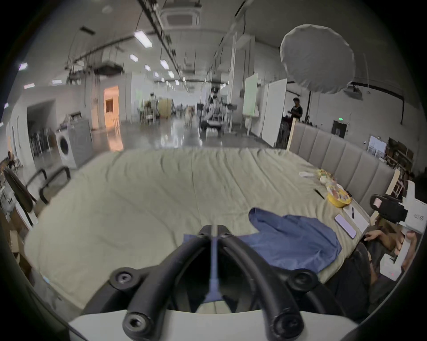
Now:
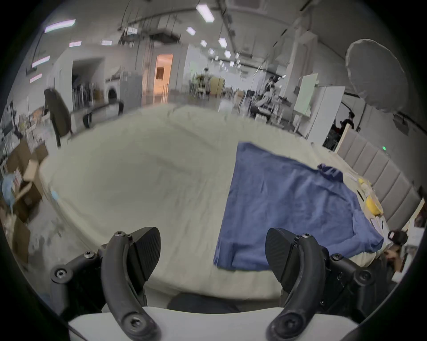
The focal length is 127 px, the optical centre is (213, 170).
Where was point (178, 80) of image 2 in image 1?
[127, 110]
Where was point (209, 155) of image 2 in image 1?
[138, 224]
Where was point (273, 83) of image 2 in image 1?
[215, 94]
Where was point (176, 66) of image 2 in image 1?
[123, 97]
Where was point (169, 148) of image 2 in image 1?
[107, 223]
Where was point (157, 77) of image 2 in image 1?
[108, 110]
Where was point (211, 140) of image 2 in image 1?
[142, 201]
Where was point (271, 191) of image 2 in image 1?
hidden
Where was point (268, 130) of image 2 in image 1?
[207, 157]
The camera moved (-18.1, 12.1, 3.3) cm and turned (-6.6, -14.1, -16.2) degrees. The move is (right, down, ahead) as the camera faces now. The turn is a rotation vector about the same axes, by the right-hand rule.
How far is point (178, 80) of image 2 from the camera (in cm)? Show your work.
In image 1: (127, 110)
Lens distortion: too large to triangulate
Depth ≈ 544.1 cm
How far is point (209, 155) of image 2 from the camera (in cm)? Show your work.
In image 1: (138, 224)
Lens distortion: too large to triangulate
Depth ≈ 40.3 cm
